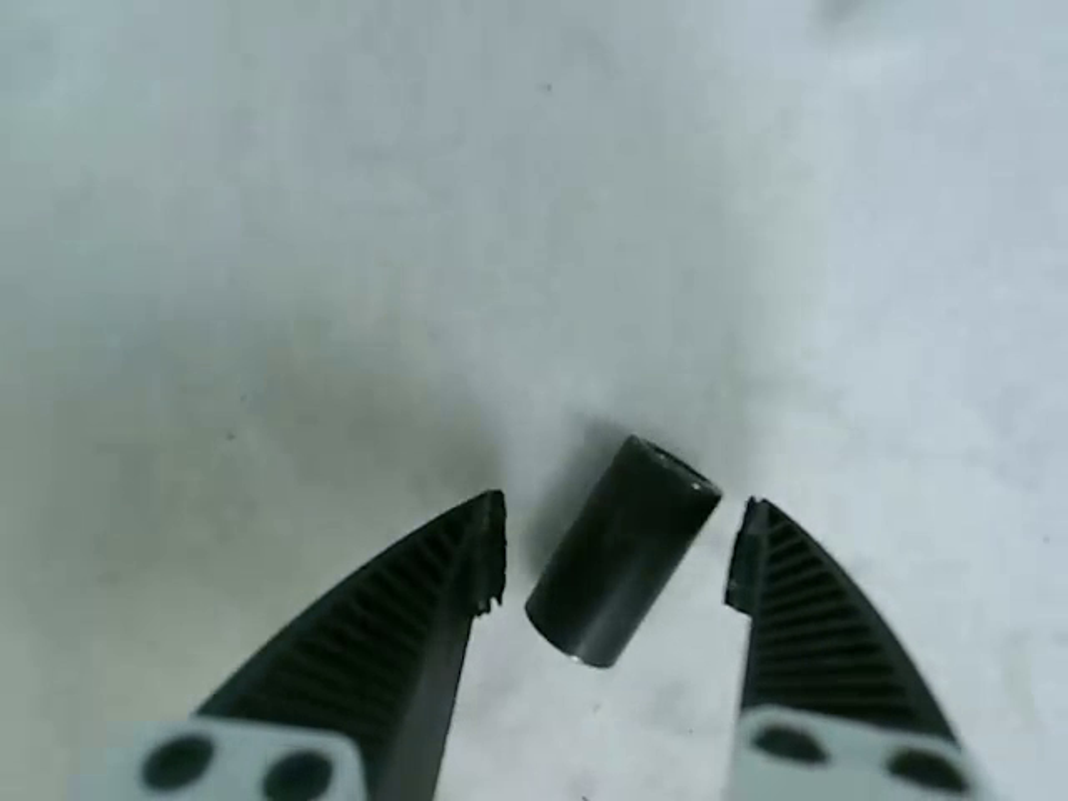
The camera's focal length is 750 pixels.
Lengthwise, the single black sleeve comes in at around 36 mm.
The scene depth at the single black sleeve is 119 mm.
The breadth of the single black sleeve is about 18 mm.
